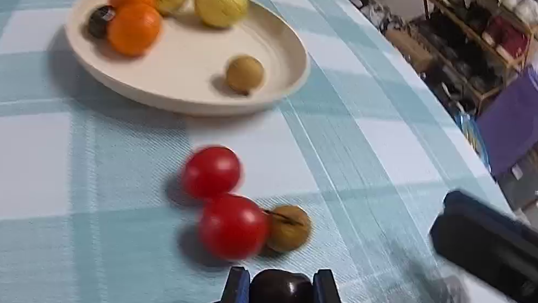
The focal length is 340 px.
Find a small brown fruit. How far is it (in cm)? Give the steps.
Location: (289, 228)
Edge pixels: (288, 204), (289, 251)
Size in pixels = √((289 − 288)² + (251 − 204)²) = 47 px
Actual size ≈ 2.6 cm
Distance = focal length × actual size ÷ size in pixels = 340 × 2.6 ÷ 47 = 18.8 cm
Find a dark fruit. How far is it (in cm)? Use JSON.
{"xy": [100, 20], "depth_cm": 21.5}
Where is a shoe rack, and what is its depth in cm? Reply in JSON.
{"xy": [499, 10], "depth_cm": 129.2}
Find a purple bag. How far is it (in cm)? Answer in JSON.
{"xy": [524, 112], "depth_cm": 125.5}
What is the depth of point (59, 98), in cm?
19.0
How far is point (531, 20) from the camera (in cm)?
114.3
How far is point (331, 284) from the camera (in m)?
0.107
